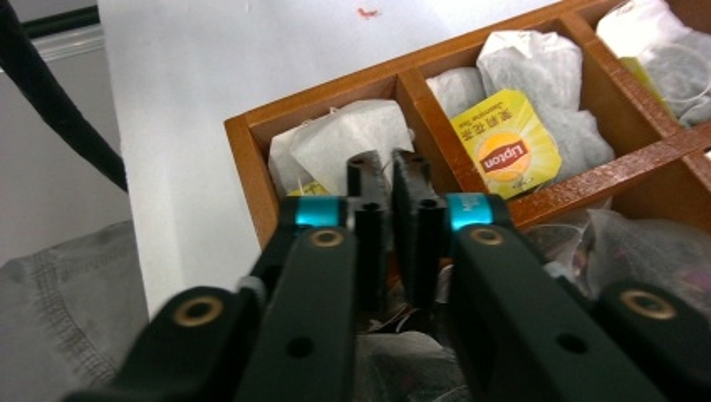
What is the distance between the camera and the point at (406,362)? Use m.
0.099 m.
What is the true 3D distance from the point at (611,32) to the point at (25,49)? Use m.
0.300 m.
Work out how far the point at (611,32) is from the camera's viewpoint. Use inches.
5.4 in.
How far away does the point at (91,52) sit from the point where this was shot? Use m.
1.031 m.
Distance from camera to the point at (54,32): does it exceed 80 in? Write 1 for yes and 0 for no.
0
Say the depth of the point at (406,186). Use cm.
8.6 cm.
